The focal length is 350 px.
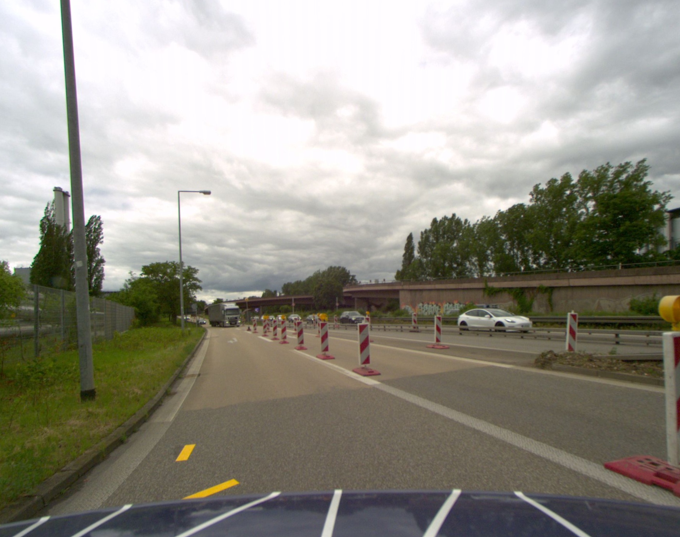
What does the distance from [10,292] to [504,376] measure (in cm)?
1253

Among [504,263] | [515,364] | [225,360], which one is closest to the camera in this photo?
[515,364]

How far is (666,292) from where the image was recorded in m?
24.6

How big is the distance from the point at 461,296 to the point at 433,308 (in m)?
6.52

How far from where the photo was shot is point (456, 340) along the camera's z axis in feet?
63.9

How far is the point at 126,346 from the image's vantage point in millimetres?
17802

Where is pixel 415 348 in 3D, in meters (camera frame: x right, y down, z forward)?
(3.68, 3.92, 16.76)

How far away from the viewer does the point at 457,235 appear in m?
79.2

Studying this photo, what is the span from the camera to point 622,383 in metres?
6.51

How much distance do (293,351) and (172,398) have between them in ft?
26.7

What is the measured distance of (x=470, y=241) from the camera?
66205mm

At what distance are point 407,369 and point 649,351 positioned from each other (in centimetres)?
801

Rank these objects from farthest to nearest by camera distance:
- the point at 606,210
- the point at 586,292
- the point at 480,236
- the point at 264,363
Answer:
the point at 480,236
the point at 606,210
the point at 586,292
the point at 264,363

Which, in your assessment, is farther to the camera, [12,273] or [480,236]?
[480,236]

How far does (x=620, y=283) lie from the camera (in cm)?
2713

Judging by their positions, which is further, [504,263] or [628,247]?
[504,263]

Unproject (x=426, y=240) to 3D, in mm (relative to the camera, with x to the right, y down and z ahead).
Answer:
(18686, -5553, 77451)

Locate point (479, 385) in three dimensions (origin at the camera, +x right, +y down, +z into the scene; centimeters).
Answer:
(322, 270, 782)

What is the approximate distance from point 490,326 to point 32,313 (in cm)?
1985

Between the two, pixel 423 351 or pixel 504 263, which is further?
pixel 504 263

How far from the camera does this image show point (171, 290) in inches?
2109

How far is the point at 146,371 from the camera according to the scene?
945 cm

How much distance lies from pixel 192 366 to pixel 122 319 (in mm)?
28251
